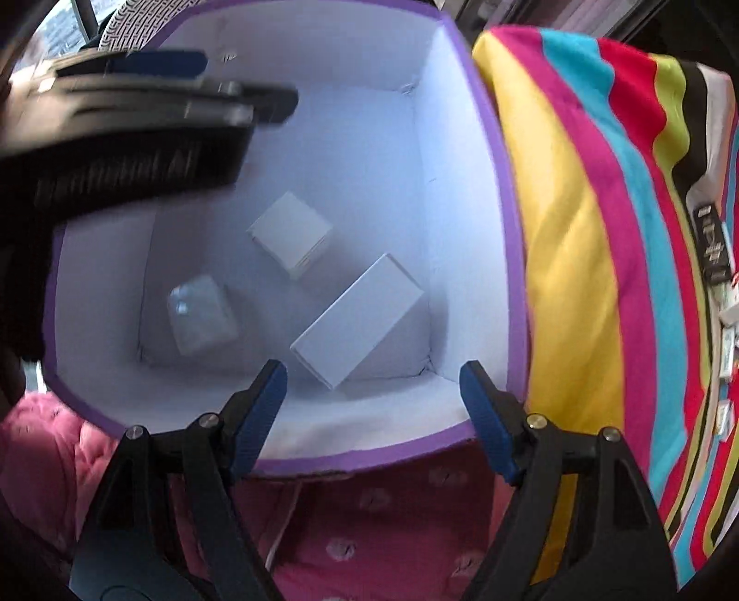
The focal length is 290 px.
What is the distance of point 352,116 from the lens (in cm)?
18.0

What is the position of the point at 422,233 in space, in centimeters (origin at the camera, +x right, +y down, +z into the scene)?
(3.1, -3.8, 17.8)

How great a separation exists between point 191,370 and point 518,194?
0.203 m

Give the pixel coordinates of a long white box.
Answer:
[358,321]

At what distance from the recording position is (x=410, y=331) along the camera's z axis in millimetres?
171

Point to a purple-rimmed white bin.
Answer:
(490, 153)

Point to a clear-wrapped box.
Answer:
[201,315]

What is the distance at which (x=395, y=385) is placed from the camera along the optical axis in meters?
0.156

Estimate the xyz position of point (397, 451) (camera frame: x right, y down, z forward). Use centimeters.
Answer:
(0.9, 5.9, 9.7)

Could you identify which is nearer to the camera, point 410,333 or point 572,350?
point 572,350

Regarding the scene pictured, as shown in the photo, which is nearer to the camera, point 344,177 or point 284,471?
point 284,471

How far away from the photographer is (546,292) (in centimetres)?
9.7

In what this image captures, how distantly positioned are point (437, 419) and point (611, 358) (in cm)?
7.7

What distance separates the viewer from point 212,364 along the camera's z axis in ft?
0.490

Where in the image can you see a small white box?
(291,234)

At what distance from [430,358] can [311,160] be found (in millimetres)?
147

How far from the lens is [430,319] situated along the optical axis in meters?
0.174

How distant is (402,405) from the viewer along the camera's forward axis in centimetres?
13.2

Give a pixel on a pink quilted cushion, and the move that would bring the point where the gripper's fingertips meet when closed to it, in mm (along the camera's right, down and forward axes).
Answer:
[370, 523], offset (-3, 89, -8)

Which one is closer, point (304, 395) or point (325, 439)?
point (325, 439)

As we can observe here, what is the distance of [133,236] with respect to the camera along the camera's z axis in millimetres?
131

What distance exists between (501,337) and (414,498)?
10.5 centimetres
